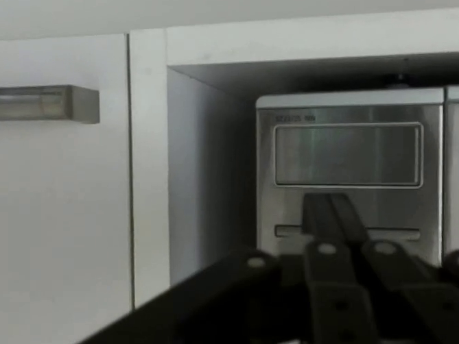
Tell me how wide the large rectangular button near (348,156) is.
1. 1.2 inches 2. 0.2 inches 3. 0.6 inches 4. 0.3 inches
1. 1.2 inches
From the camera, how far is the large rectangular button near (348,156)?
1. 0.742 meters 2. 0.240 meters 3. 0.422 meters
2. 0.240 meters
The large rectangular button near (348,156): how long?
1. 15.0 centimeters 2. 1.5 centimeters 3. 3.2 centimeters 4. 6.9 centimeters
4. 6.9 centimeters
